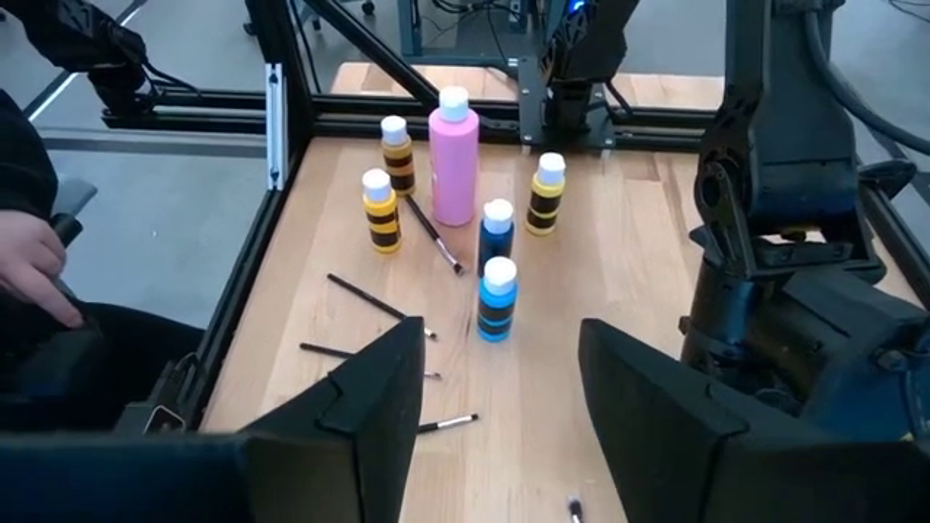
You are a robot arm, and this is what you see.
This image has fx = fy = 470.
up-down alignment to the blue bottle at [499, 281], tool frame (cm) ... 10 down
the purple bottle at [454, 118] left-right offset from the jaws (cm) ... 2 left
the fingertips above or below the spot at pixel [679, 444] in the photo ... above
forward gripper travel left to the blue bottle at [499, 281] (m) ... 0.27
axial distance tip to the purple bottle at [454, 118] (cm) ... 37
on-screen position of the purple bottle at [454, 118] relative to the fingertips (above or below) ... above
